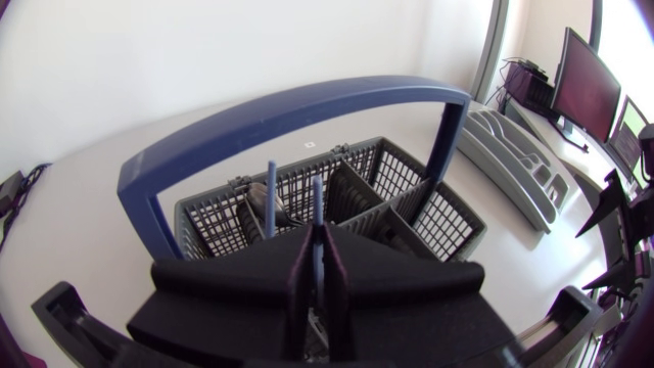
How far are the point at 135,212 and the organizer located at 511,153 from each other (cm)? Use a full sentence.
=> The direct distance between the point at 135,212 and the organizer located at 511,153 works out to 58.0 cm.
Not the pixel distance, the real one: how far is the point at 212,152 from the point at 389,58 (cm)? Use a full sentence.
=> Measured in 3D, the distance from the point at 212,152 to the point at 389,58 is 82.9 cm.
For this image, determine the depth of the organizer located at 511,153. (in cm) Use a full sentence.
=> The organizer located at 511,153 appears at a camera distance of 37.5 cm.
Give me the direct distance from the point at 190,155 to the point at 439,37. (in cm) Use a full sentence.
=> Between the point at 190,155 and the point at 439,37, the distance is 105.6 cm.
